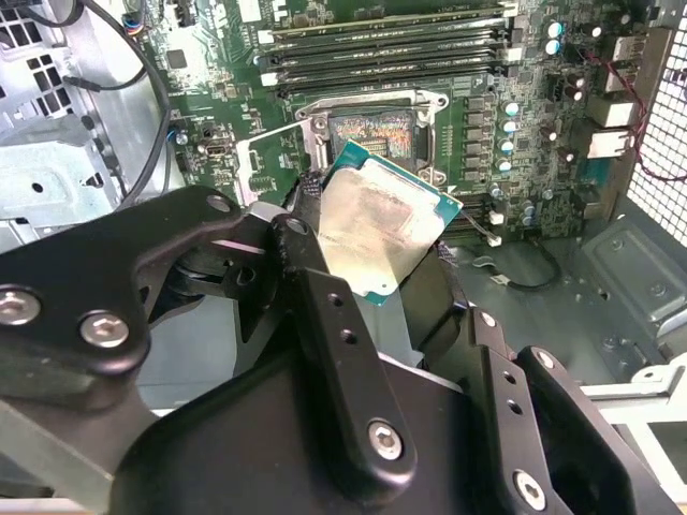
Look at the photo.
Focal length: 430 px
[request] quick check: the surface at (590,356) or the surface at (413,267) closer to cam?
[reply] The surface at (413,267).
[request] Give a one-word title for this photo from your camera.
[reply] Electronics
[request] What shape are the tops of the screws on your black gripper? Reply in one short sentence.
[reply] The screw tops are round.
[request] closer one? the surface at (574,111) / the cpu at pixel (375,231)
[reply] The cpu at pixel (375,231).
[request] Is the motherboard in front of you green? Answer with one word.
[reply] Yes
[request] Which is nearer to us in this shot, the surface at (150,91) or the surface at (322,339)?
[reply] The surface at (322,339).
